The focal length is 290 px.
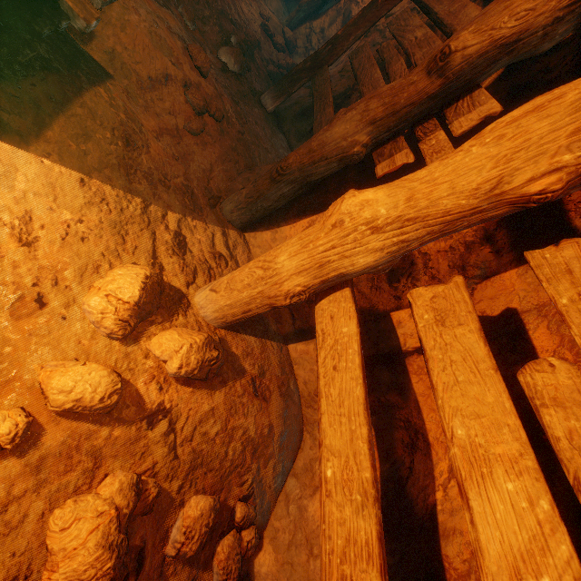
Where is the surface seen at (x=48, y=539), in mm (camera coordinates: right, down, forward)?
(-896, 923, 1076)

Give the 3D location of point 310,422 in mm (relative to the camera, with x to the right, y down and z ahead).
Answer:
(154, 1039, 2285)

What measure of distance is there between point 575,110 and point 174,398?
212cm

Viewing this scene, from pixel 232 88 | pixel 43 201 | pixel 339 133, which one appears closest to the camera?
pixel 43 201

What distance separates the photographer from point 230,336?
2.10 meters

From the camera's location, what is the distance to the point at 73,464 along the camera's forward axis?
126 centimetres

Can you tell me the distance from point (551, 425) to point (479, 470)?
0.26 m

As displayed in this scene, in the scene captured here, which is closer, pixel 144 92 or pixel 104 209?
pixel 104 209

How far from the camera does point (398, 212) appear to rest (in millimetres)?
1314

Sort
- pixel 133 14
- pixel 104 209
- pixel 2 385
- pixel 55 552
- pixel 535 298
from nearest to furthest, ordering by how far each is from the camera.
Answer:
pixel 55 552 < pixel 2 385 < pixel 535 298 < pixel 104 209 < pixel 133 14

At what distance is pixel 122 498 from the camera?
126 centimetres

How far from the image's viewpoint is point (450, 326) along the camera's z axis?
123cm

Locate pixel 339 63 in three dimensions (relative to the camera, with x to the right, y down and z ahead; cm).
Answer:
(89, -411, 525)

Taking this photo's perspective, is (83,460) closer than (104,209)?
Yes

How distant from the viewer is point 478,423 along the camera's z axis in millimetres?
1006

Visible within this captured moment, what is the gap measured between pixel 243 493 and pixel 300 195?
237cm

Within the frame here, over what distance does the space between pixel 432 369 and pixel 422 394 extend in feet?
2.40

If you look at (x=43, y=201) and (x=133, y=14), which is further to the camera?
(x=133, y=14)

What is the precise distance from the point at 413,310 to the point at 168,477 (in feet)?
4.98

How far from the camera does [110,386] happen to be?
1332mm

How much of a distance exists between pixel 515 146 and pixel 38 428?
221 cm

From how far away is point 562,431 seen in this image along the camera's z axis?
2.89 feet

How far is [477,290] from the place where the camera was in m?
1.79
